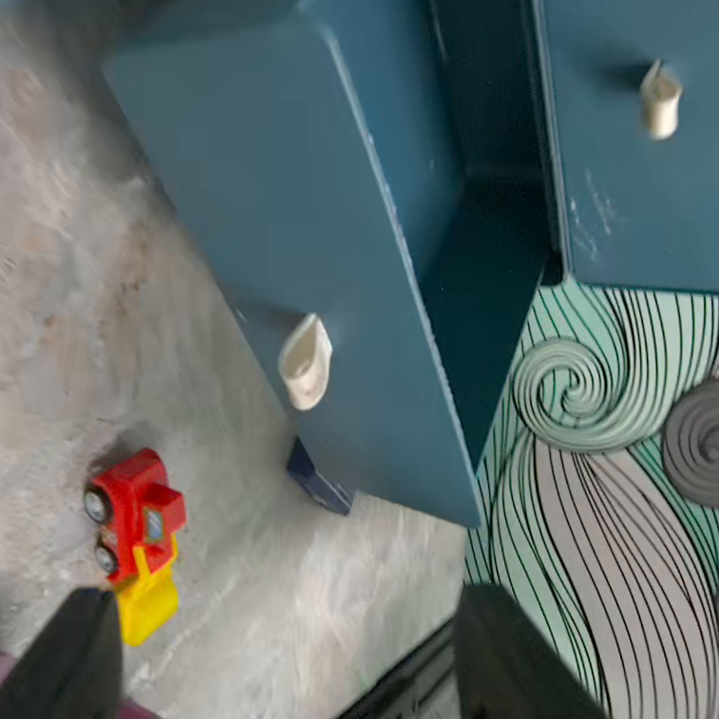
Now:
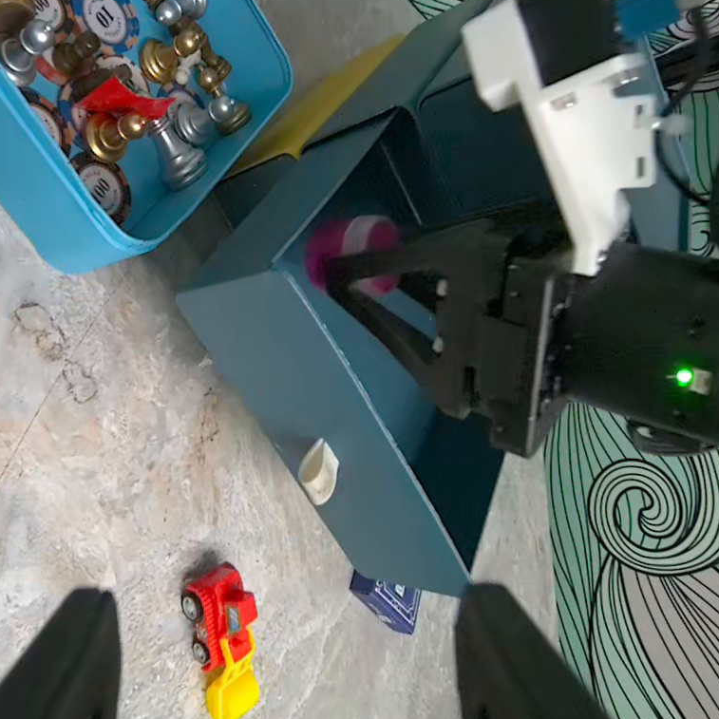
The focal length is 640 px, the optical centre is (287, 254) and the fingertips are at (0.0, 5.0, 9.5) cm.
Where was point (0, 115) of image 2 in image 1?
out of view
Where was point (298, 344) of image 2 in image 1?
[319, 165]
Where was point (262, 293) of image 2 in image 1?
[274, 62]
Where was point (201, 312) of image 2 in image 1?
[149, 90]
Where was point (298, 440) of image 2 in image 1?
[278, 312]
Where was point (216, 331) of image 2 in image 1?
[170, 130]
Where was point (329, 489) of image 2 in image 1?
[319, 388]
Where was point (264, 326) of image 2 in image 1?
[266, 126]
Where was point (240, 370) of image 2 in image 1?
[199, 201]
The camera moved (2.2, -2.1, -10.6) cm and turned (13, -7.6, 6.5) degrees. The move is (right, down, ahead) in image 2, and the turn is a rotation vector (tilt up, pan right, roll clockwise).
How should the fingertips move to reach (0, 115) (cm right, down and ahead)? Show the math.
In image 1: out of view, so can't triangulate
Depth ≈ 26.5 cm
Right of the camera ≈ -11.9 cm
Down from the camera ≈ -5.4 cm
From the fingertips = (right, down, depth) − fingertips = (-11.9, -5.4, 26.5) − (0.0, 5.0, 9.5) = (-11.9, -10.4, 17.0) cm
Between the fingers? no
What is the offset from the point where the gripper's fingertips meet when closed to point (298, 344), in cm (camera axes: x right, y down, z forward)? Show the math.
In image 1: (319, 165)
Lens distortion: small
Corrected for the turn = (319, 165) rotated by (-13, 7.6, -6.5) degrees = (403, 303)
Parallax in x = 403 − 298 = 105 px
Pixels from centre = 403 − 287 = 116 px
Depth = (focal length × move right − pixels from centre × move ahead) / parallax = (640 × 2.2 − 116 × (-10.6)) / 105 = (1408 − (-1229.6)) / 105 = 2637.6 / 105 = 25.1 cm
Right of the camera ≈ 0.5 cm
Down from the camera ≈ 3.3 cm
From the fingertips = (right, down, depth) − fingertips = (0.5, 3.3, 25.1) − (0.0, 5.0, 9.5) = (0.5, -1.7, 15.6) cm
Between the fingers? no
